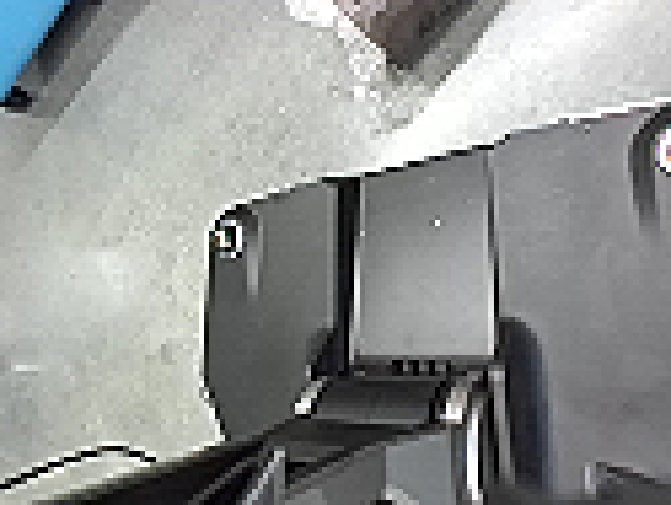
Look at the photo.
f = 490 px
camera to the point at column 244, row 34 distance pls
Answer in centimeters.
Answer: 110.3 cm
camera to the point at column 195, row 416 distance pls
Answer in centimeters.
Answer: 113.1 cm
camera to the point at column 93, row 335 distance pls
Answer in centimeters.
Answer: 139.4 cm
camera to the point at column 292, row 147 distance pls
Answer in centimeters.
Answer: 99.9 cm
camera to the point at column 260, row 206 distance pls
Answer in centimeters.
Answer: 67.5 cm
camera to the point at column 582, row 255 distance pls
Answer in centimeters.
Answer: 42.4 cm
